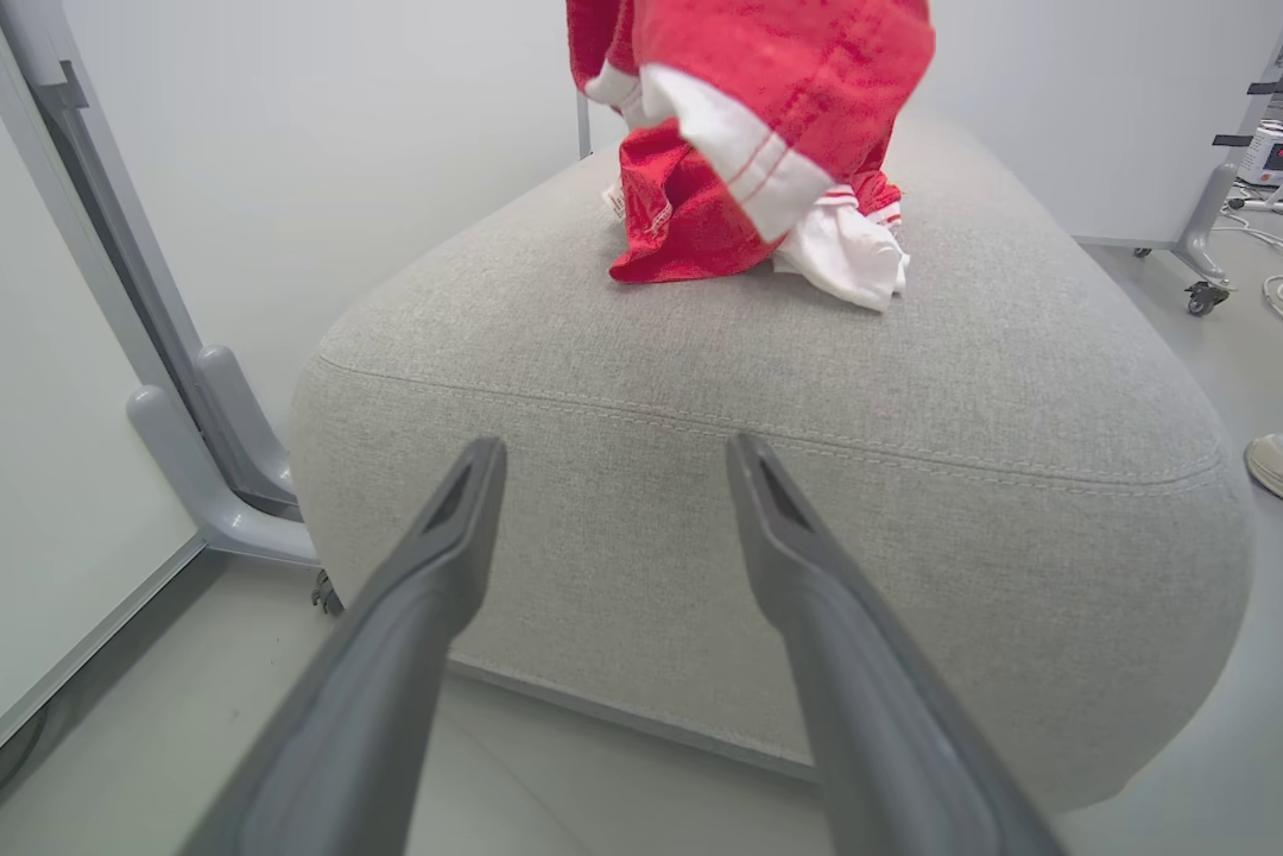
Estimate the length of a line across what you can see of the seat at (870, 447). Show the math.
Physical span ≈ 50.5 cm
Edge pixels: (357, 302), (1252, 556)
Span in pixels = √((1252 - 357)² + (556 - 302)²) = 930 px
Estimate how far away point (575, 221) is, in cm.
45.1
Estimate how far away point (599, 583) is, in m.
0.32
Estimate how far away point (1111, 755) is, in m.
0.27
